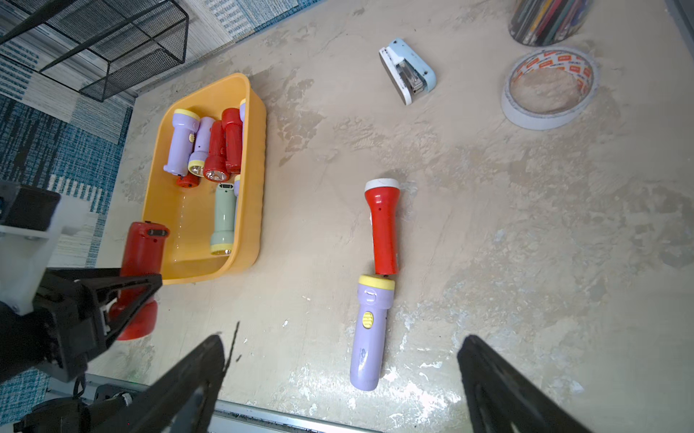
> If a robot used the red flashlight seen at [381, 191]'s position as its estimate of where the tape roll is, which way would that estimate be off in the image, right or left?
Left.
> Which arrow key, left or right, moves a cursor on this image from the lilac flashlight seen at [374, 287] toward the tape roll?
Right.
